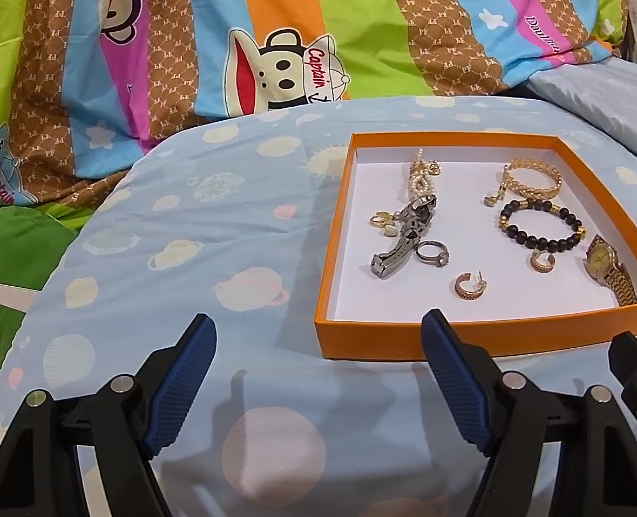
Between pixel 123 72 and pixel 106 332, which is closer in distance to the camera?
pixel 106 332

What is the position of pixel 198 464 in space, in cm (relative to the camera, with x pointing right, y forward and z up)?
(-5.4, 12.4, -9.6)

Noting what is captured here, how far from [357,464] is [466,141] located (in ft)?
0.886

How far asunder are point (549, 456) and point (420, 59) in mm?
580

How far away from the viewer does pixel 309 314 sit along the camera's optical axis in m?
0.184

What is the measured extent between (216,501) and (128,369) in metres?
0.095

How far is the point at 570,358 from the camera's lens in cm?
13.1

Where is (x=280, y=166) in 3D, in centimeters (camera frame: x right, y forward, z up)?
(-3.8, 31.8, 9.0)

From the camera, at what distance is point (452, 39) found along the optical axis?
18.52 inches

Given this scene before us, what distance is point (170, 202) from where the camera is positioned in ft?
0.977

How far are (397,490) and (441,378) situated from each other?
0.057 m

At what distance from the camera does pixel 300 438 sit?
0.132m

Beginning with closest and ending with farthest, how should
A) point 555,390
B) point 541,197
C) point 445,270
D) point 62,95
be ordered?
point 555,390 < point 445,270 < point 541,197 < point 62,95

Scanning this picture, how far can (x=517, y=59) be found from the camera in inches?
17.31

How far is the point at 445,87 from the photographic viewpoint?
0.493m

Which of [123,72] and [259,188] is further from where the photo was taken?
[123,72]

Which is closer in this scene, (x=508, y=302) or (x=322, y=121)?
(x=508, y=302)

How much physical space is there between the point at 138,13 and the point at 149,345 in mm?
683

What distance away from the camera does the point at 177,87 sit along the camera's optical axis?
1.652ft

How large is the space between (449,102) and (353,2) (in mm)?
267

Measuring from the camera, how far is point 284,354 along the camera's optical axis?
0.547 feet

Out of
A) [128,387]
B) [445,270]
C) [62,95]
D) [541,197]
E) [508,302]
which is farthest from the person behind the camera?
[62,95]

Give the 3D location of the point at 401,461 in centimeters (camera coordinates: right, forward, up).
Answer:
(3.5, 11.8, -8.6)
